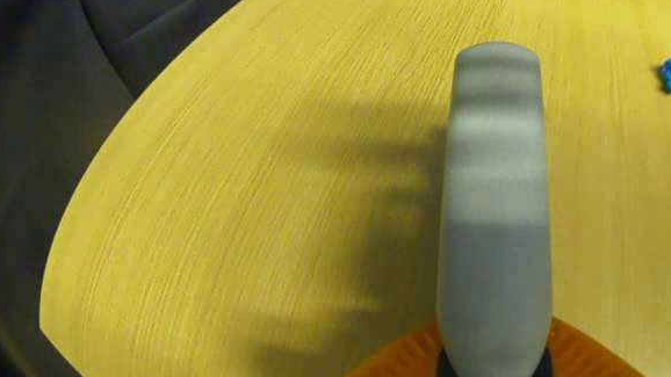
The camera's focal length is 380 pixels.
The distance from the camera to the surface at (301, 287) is 19.9 cm.
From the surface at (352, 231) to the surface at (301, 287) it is 4.6 cm.
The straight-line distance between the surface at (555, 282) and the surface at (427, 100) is 16.2 cm.
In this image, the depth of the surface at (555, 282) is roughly 16.5 cm.
